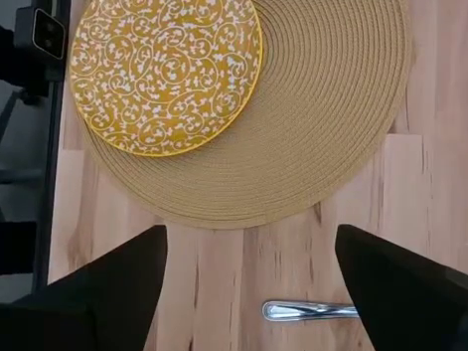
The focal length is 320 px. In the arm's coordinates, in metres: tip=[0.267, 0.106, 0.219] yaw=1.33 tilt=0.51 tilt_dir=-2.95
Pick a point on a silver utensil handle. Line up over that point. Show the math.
Silver utensil handle: at (281, 311)
Spot straight below the gripper: (281, 221)
Gap right in the image ≈ 0.000 m
Gap up in the image ≈ -0.089 m
Image right, in the arm's axes = (cos(yaw), sin(yaw)) = (cos(1.33), sin(1.33)) = (0.238, 0.971)
Image up, in the arm's axes = (-sin(yaw), cos(yaw)) = (-0.971, 0.238)
Move = gap right · image right + gap up · image up = 0.000 · (0.238, 0.971) + (-0.089) · (-0.971, 0.238) = (0.086, -0.021) m
Target = tip + move = (0.267, 0.106) + (0.086, -0.021) = (0.353, 0.085) m
Length of the move = √(0.086² + (-0.021)²) = 0.089 m
Already lined up (within 0.02 m)? 0.089 ≥ 0.02, so no
